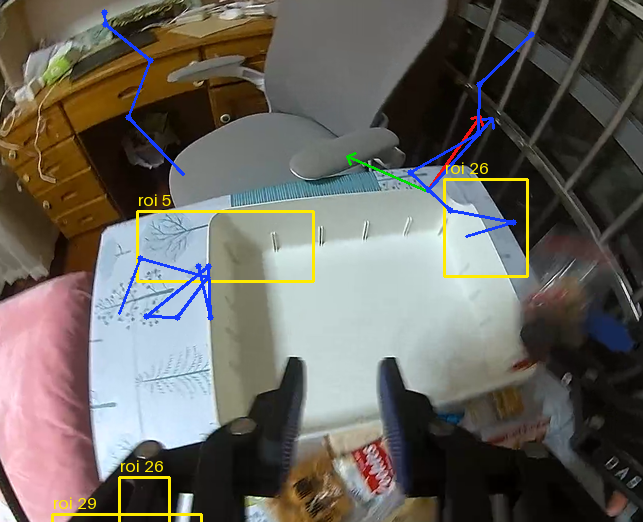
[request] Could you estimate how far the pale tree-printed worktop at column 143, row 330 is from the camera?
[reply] Its depth is about 35.5 cm.
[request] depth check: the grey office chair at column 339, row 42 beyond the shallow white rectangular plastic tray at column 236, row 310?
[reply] Yes.
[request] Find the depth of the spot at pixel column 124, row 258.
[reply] The spot at pixel column 124, row 258 sits about 41.1 cm away.
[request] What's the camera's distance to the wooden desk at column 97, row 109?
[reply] It's about 74.2 cm away.
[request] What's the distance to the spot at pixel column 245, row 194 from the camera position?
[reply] It's 47.1 cm away.
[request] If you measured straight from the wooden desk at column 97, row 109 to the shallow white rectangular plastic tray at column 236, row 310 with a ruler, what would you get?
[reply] Looks like 91.4 cm.
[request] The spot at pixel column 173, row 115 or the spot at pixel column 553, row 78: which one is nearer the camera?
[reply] That's the spot at pixel column 553, row 78.
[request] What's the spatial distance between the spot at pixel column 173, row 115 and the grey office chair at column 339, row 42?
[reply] 101.9 cm or so.
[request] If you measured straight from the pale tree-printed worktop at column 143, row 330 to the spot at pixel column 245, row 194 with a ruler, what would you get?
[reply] Around 24.8 cm.
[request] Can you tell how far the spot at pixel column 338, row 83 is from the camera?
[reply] The spot at pixel column 338, row 83 sits about 64.5 cm away.
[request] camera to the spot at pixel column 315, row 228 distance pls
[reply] Somewhere near 39.3 cm.
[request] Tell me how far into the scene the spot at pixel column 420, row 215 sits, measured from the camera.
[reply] About 40.5 cm from the camera.
